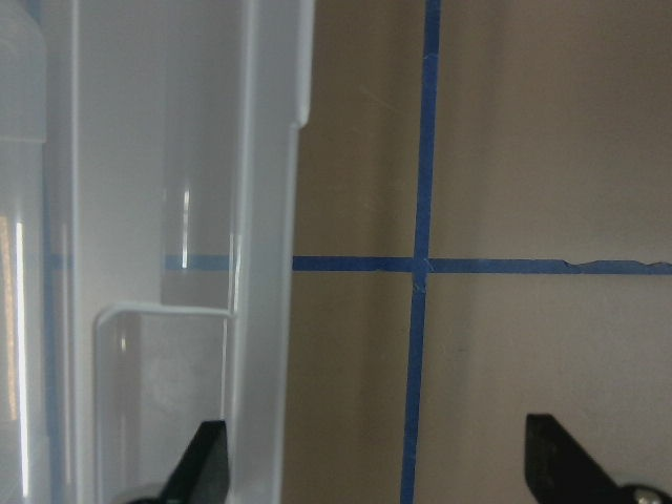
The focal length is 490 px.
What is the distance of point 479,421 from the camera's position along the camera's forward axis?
0.351 meters

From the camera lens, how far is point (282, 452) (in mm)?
343

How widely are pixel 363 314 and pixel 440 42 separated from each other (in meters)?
0.185

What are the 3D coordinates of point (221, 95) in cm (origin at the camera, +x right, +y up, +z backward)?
(-7.6, 9.7, -30.6)

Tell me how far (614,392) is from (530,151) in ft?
0.620

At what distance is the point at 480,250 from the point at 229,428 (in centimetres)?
21.1

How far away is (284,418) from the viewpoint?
0.339m

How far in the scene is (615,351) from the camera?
0.352 meters

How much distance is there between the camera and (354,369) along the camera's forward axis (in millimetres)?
338

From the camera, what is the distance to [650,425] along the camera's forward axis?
0.363 meters

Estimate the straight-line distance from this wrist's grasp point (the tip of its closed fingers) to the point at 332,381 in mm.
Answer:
183

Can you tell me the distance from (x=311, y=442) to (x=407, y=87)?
0.252 meters

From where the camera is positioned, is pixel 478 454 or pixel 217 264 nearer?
pixel 217 264

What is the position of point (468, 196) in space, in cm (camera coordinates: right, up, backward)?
(8.5, 3.5, -32.7)

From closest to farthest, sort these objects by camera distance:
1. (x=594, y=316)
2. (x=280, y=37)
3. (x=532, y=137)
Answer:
(x=280, y=37) → (x=532, y=137) → (x=594, y=316)

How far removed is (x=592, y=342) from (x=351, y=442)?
18.8cm

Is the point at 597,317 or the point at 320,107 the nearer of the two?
the point at 320,107

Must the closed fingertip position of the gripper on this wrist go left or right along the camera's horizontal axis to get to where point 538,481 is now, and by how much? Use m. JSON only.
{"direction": "right", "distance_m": 0.045}

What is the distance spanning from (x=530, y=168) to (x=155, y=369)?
285mm

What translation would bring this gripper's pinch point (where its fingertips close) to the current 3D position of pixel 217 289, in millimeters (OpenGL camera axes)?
(-93, 33, -162)

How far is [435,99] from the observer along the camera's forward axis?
316mm

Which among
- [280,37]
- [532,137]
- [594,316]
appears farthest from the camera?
[594,316]

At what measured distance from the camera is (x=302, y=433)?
13.46 inches

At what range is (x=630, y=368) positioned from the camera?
0.355m

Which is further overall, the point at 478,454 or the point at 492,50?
the point at 478,454

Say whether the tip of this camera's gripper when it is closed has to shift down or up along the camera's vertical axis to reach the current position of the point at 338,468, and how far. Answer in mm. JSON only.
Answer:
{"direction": "down", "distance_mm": 98}

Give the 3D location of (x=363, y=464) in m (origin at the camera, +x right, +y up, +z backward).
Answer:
(0.015, -0.155, -0.349)
